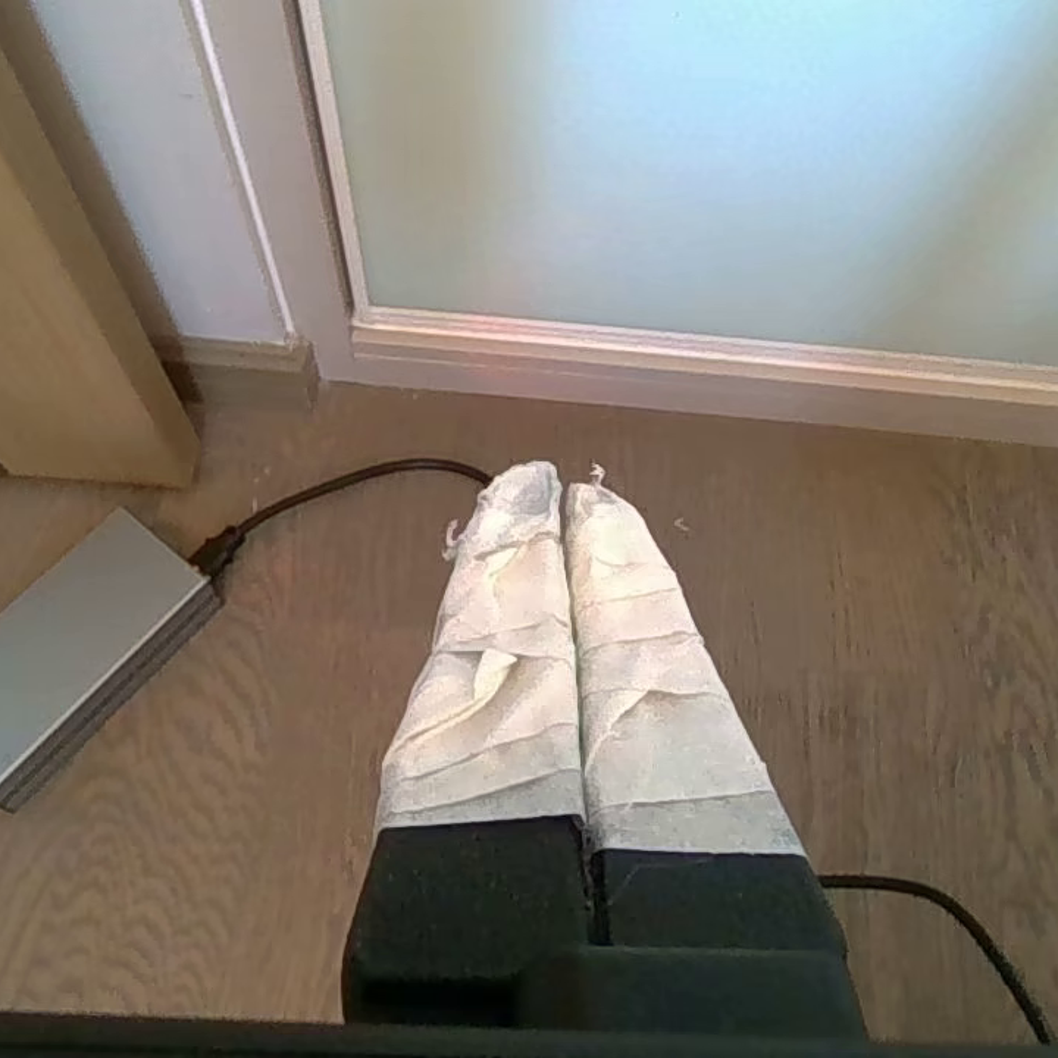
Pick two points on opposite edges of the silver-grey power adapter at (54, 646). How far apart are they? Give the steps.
Real size ≈ 11.3 cm
Opposite edges: (13, 602), (113, 709)
Size in pixels = sqrt((113 - 13)^2 + (709 - 602)^2) = 146 px
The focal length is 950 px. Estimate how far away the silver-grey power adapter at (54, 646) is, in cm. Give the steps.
Depth = focal length * real size / size in pixels = 950 * 11.3 / 146 = 73.5 cm
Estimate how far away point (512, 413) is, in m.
0.86
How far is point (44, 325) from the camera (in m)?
0.60
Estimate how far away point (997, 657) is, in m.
0.76
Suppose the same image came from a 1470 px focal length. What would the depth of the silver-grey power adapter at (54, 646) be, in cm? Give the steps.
Depth = focal length * real size / size in pixels = 1470 * 11.3 / 146 = 113.8 cm
